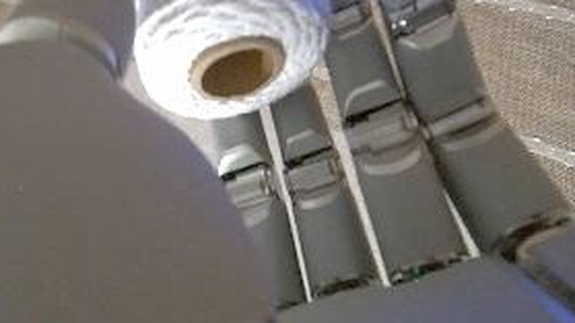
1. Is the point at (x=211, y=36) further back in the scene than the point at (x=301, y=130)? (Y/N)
N
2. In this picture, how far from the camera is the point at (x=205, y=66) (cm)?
Approximately 11.5 centimetres
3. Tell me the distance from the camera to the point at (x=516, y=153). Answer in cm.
Approximately 10.3 centimetres
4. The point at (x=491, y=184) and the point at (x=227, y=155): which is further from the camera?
The point at (x=227, y=155)
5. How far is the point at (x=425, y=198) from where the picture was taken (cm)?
Approximately 10.8 centimetres
